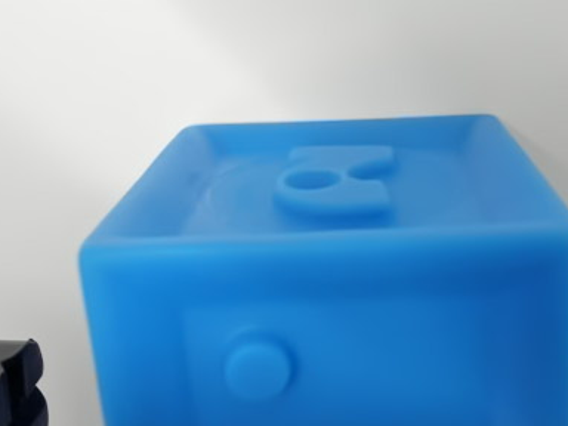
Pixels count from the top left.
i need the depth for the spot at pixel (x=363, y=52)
The spot at pixel (x=363, y=52) lies at roughly 12 centimeters from the camera.

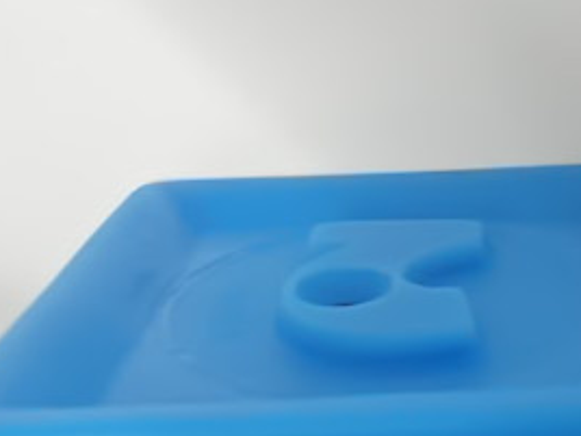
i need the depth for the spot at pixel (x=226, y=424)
The spot at pixel (x=226, y=424) lies at roughly 7 centimeters from the camera.

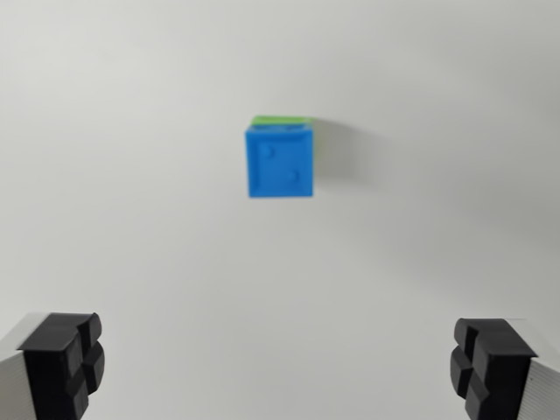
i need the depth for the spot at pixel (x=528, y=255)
The spot at pixel (x=528, y=255) lies at roughly 48 centimeters from the camera.

